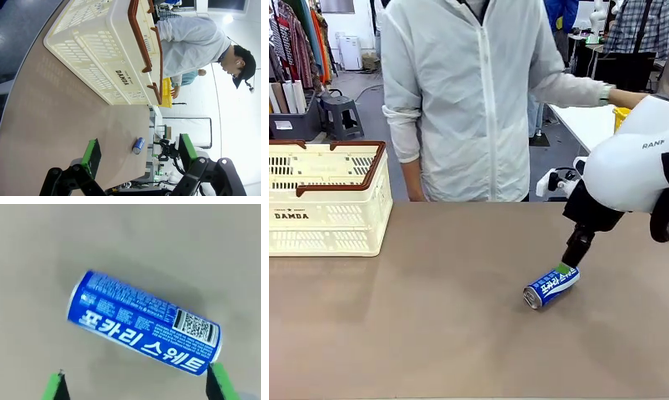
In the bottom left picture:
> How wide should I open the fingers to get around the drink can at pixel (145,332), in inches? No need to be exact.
2 in
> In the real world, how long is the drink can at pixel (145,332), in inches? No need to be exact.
5 in
